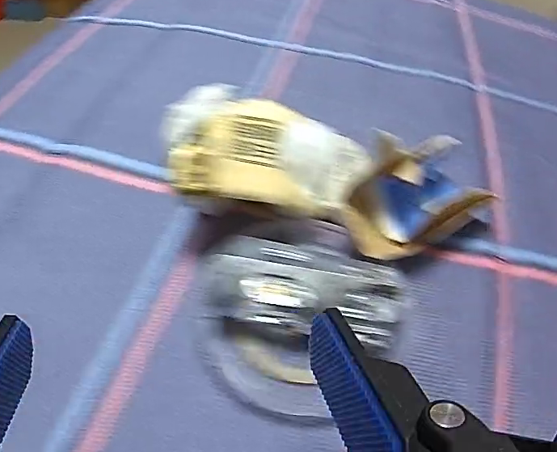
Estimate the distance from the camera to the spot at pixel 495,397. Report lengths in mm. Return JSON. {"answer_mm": 185}
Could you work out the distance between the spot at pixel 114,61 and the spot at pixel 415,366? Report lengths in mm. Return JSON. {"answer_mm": 275}
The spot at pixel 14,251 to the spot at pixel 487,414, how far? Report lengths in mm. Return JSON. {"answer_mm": 219}
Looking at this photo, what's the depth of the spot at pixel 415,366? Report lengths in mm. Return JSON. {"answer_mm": 193}
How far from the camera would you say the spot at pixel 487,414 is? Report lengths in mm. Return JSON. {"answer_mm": 180}
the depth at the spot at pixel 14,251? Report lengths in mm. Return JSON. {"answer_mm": 206}
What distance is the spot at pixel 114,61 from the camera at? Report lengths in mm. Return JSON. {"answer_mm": 322}
